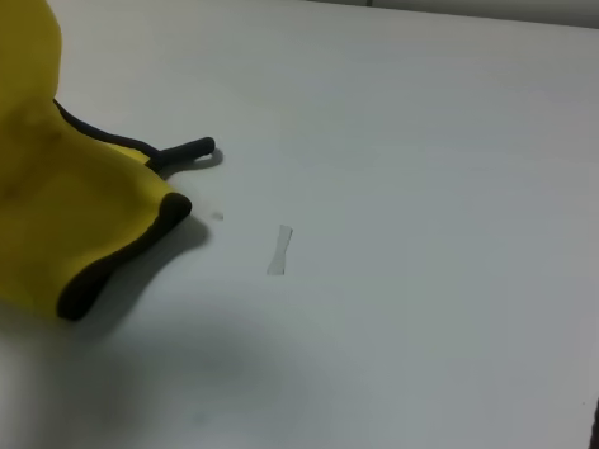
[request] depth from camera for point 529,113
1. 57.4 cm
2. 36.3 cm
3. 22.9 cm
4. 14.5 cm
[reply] 1
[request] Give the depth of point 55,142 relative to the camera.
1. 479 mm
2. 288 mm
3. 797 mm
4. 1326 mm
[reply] 1
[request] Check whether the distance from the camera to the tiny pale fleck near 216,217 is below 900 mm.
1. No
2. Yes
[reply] 2
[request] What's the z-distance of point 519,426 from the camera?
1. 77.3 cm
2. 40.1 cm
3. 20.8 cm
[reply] 2
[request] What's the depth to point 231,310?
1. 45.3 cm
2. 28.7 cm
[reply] 1
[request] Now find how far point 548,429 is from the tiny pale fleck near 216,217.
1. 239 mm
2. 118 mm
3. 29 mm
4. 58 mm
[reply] 1
